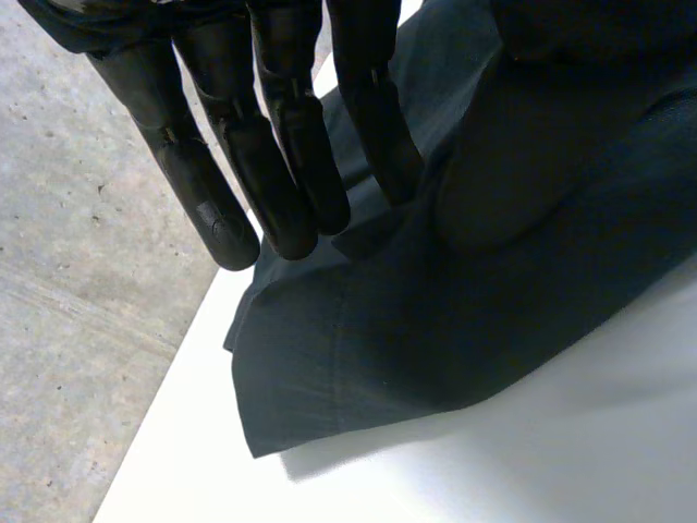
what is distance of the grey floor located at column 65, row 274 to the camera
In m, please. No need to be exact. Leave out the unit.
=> 0.45
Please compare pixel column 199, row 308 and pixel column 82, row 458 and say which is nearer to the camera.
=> pixel column 82, row 458
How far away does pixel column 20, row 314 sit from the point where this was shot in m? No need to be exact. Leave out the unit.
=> 0.42
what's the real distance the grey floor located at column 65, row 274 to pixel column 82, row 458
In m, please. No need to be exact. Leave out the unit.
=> 0.19
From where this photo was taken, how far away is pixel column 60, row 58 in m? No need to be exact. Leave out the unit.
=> 0.52
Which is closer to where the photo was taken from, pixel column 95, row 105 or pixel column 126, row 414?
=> pixel column 126, row 414
